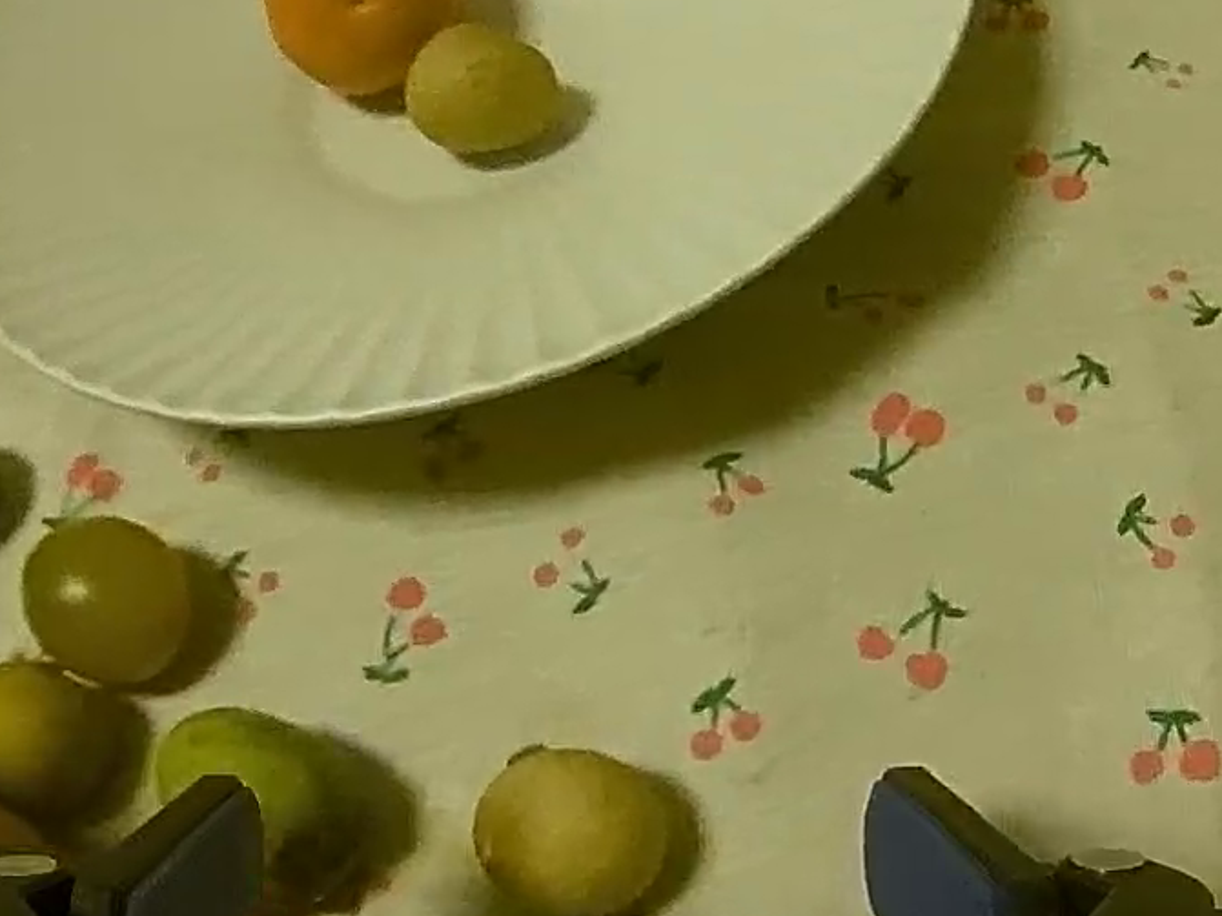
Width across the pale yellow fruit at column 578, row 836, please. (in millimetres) It measures about 27 millimetres.
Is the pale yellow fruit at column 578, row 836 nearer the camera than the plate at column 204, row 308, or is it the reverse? The pale yellow fruit is closest.
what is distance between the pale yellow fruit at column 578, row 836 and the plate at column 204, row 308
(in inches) About 4.7 inches.
